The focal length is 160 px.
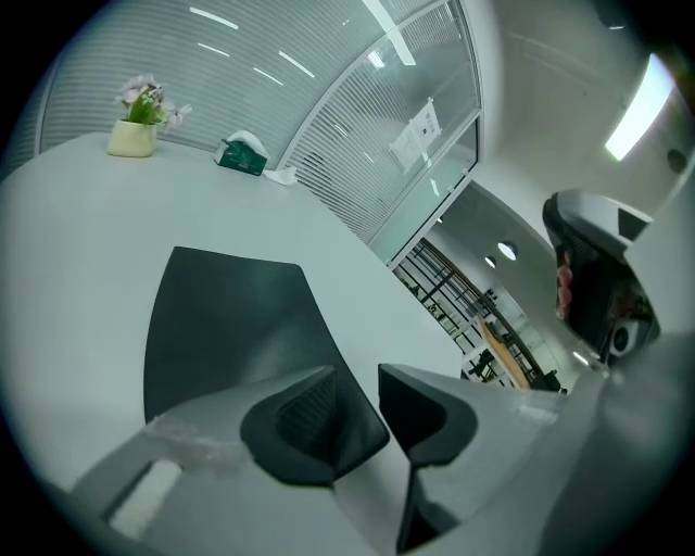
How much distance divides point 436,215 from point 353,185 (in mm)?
1531

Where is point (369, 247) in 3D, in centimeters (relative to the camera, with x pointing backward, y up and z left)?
(-168.7, 37.6, -19.9)

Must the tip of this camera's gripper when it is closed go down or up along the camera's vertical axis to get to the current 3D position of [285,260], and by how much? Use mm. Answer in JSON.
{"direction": "up", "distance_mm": 88}

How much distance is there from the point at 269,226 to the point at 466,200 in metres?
4.339

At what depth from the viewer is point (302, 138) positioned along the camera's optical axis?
57.7 cm

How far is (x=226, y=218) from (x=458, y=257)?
468.1cm

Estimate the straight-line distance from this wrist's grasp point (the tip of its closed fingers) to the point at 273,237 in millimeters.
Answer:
241

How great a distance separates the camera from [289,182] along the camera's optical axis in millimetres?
573

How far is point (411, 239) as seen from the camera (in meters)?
2.201

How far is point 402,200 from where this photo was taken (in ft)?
4.434

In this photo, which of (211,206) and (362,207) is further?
(362,207)

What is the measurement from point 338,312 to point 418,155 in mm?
1397

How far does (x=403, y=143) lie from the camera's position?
869 mm

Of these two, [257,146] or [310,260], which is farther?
[257,146]

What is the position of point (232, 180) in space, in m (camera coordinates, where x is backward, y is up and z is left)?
(-0.325, 0.261, 0.300)

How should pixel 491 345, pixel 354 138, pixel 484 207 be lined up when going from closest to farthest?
pixel 354 138
pixel 491 345
pixel 484 207

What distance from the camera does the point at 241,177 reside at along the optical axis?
376 mm

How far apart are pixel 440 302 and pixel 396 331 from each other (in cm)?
255.1

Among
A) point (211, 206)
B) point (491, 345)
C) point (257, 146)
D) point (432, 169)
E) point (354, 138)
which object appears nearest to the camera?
point (211, 206)

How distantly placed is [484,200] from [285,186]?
401.0 centimetres

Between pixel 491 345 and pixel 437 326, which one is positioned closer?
pixel 437 326

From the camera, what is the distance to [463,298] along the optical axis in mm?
2325

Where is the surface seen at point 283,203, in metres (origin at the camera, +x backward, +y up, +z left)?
(-0.407, 0.219, 0.184)

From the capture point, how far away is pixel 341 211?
107.2cm

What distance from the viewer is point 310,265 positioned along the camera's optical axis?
26.5 centimetres

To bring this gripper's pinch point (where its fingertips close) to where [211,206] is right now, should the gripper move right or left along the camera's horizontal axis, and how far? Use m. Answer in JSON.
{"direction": "left", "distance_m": 0.237}

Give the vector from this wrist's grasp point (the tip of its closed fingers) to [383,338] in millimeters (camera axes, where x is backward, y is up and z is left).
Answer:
(-132, -32, -43)
